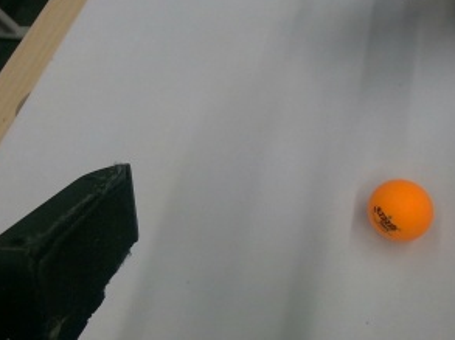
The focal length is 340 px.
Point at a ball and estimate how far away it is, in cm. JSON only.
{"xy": [399, 208], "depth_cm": 20.5}
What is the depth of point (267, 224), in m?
0.256
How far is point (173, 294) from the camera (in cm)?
24.7
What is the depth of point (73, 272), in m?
0.061
